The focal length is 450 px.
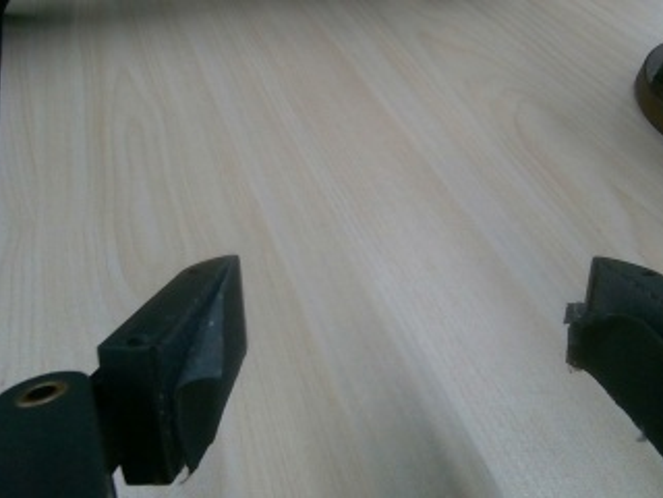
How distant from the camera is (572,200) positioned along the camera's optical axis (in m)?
0.191

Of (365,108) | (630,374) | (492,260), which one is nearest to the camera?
(630,374)

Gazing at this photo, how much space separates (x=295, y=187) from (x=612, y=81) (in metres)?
0.187

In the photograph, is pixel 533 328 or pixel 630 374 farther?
pixel 533 328

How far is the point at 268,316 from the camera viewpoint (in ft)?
0.557

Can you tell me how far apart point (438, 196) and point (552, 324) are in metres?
0.073

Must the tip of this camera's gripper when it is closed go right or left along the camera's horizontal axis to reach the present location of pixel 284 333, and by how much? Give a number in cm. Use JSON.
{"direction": "left", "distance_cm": 3.5}

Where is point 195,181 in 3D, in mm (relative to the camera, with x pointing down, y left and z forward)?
(-31, 62, 213)

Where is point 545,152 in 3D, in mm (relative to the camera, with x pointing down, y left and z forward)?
(-47, -104, 209)

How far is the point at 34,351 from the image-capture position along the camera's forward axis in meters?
0.168

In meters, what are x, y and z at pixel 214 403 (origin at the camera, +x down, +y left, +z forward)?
(0.026, 0.019, 0.077)

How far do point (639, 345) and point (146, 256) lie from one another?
0.174m

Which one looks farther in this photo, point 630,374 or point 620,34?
point 620,34

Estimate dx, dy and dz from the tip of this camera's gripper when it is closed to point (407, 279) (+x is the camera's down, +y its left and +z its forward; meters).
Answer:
(0.005, -0.011, 0.063)

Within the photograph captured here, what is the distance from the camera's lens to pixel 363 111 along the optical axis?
0.773 ft

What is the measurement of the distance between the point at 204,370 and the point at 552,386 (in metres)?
0.122

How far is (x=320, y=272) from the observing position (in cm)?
17.9

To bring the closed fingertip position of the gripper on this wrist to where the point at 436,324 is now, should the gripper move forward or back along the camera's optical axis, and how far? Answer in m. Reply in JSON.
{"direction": "forward", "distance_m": 0.051}

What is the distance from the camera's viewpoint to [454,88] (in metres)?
0.243

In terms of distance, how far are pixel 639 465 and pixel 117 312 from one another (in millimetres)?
185

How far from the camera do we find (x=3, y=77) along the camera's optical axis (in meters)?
0.272

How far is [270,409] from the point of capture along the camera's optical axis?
14.9 centimetres

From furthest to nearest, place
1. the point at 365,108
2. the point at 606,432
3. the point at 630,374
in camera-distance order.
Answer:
the point at 365,108 → the point at 606,432 → the point at 630,374

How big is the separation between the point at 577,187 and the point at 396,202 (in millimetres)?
83

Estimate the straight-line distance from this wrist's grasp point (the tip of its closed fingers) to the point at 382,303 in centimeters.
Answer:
6.0

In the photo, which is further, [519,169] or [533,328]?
[519,169]

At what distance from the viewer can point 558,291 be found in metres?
0.166
